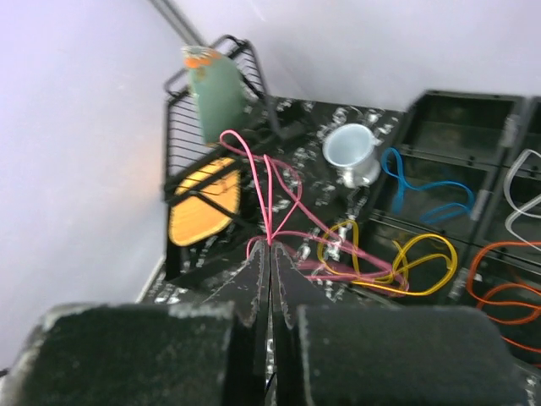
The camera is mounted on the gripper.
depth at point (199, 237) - 0.710 meters
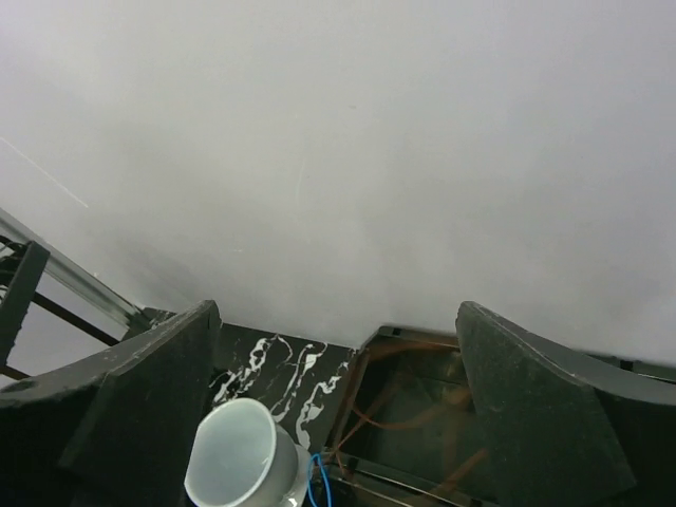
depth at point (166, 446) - 0.104 meters
